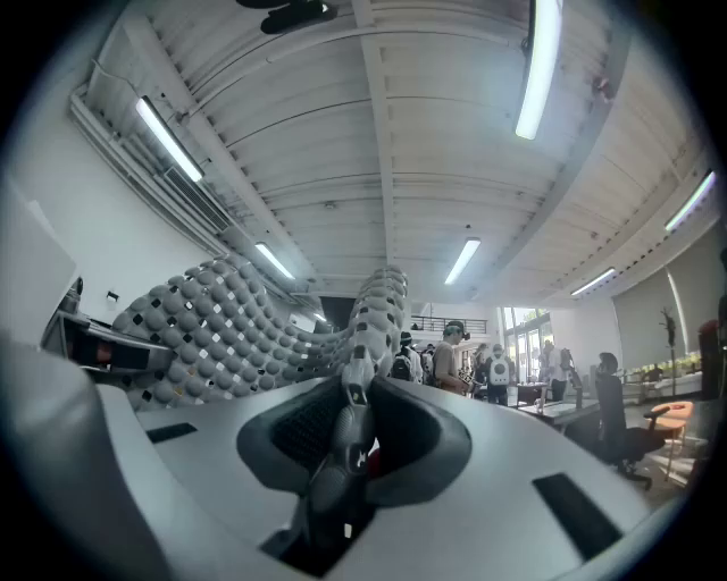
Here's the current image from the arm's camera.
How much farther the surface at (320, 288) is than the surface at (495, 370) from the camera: 1.9 m.
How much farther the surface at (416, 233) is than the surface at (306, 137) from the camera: 1.0 m.
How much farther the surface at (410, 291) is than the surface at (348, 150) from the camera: 2.6 m.
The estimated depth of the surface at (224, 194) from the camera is 1.8 m.
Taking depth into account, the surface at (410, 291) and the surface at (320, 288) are 2.2 m apart.
